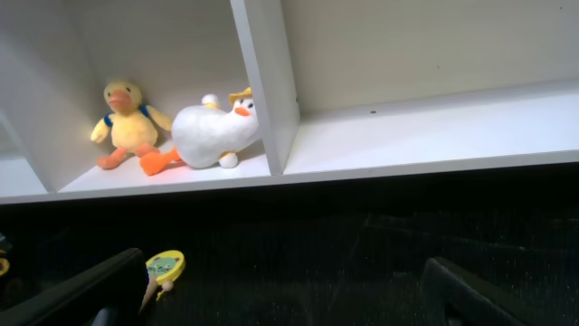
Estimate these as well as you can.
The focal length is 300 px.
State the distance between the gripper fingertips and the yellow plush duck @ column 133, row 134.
16.4 inches

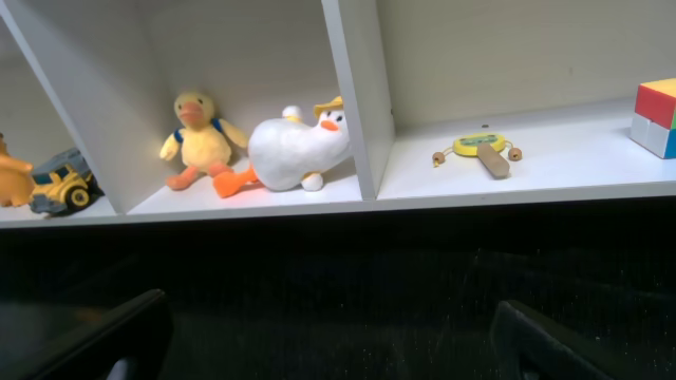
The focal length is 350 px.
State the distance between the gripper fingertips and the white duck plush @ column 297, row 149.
10.2 inches

